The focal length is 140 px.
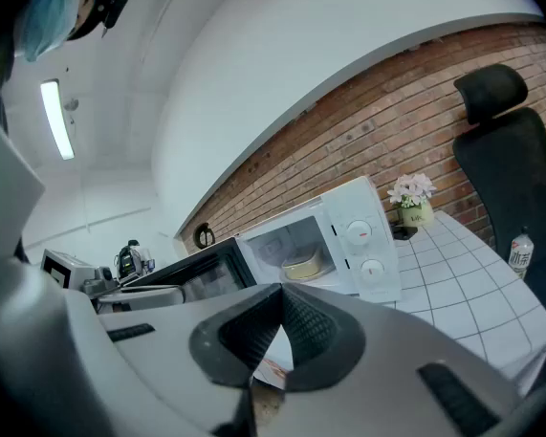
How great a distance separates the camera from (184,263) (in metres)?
0.362

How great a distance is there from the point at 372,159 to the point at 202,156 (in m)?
1.169

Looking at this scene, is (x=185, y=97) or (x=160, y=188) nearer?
(x=185, y=97)

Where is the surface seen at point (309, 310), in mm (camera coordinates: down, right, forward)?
(53, 20, 74)

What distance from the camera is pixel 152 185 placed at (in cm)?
252.2

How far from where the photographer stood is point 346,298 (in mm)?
75

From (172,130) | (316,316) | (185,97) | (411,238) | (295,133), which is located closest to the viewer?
(316,316)

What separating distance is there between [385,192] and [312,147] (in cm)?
41.6

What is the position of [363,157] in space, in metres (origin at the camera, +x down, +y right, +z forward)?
(-0.272, 0.401, 0.541)

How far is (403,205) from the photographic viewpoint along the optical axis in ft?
1.280

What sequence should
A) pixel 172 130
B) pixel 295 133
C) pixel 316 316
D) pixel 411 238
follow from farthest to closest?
pixel 172 130 > pixel 295 133 > pixel 411 238 > pixel 316 316

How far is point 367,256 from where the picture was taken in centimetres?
21.6

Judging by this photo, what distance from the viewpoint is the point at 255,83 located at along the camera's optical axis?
59.4 cm

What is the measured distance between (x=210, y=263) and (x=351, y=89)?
0.910 meters

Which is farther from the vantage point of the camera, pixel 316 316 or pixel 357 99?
pixel 357 99

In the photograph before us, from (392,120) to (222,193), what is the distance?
1293 millimetres

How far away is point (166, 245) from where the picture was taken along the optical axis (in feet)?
8.186

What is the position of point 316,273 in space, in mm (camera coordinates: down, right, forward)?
(157, 122, 389)

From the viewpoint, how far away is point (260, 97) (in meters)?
0.606

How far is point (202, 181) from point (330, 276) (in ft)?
3.957

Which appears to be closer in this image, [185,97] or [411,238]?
[411,238]

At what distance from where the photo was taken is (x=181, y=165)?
4.459 feet

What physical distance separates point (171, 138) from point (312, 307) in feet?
6.852
